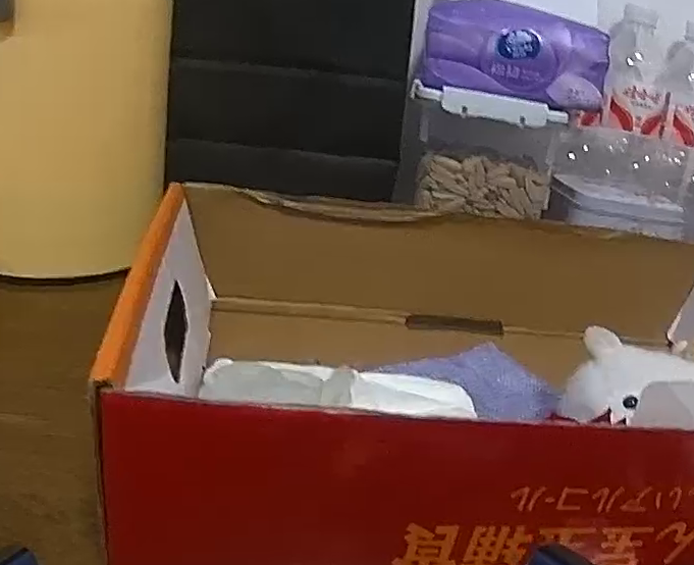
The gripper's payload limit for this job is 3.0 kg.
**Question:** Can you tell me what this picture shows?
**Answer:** An open red cardboard box holds white wrapped items, a bluish-purple cloth and a white plush animal, with a yellow rounded object, a black panel, clear containers and bottles behind it.

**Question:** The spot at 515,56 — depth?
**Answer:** 53.3 cm.

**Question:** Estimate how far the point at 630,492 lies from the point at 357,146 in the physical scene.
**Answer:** 40.2 cm.

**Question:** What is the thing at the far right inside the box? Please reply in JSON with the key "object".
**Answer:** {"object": "white plush animal"}

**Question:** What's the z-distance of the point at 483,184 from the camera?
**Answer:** 57.0 cm.

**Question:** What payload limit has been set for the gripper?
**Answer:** 3.0 kg

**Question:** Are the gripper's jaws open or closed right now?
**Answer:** The gripper looks open, with its two dark tips set well apart at the bottom edge.

